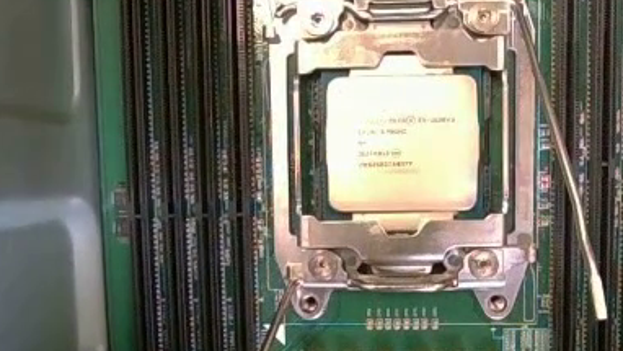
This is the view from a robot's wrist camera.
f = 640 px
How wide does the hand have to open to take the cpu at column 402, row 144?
Around 4.3 centimeters

